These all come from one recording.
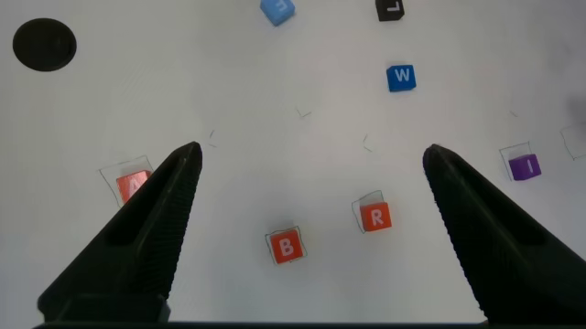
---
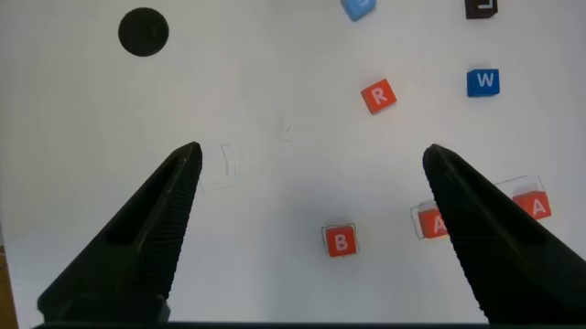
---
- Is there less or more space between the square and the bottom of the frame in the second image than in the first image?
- Less.
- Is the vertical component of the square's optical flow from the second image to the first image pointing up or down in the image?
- Up.
